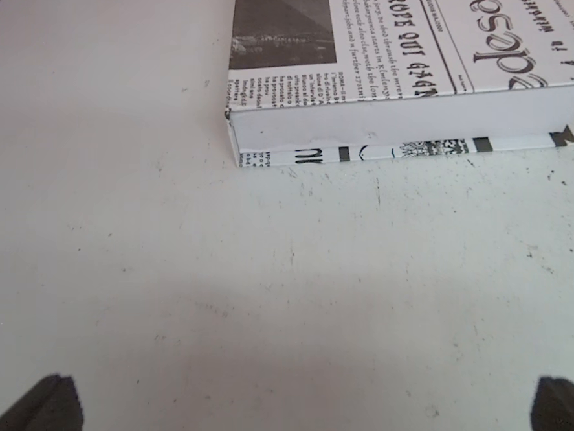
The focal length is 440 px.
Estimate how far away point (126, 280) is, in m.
0.185
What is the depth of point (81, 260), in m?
0.191
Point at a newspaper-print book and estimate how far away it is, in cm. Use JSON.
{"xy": [406, 35], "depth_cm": 22.1}
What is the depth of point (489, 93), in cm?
19.7
